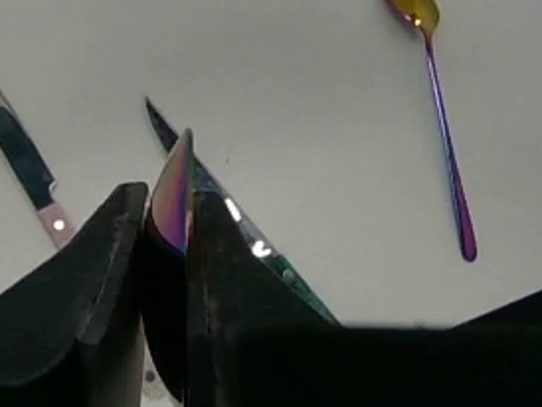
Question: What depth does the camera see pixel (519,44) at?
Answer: 586 millimeters

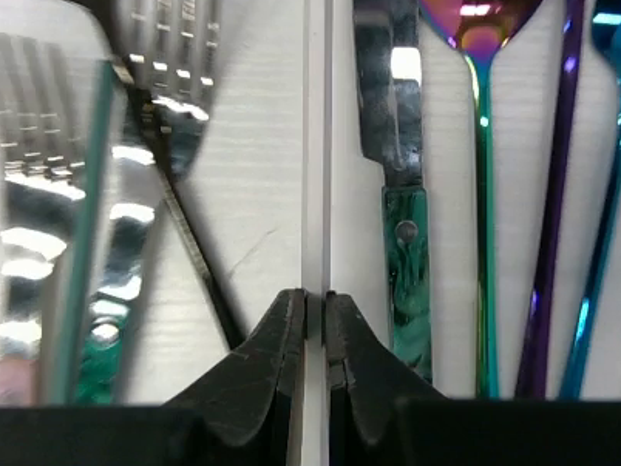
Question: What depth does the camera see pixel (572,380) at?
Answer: 185 millimeters

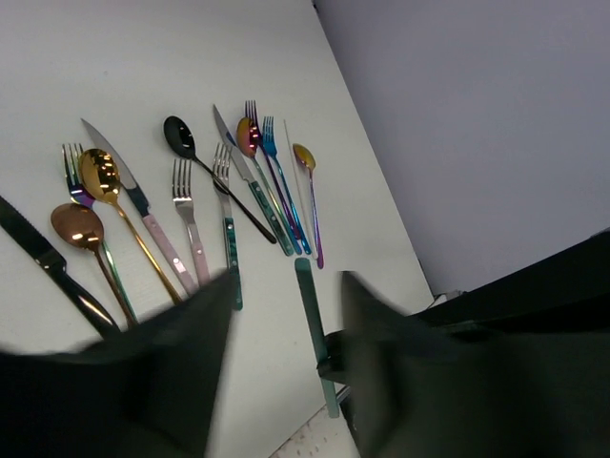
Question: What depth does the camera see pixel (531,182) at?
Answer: 633 millimeters

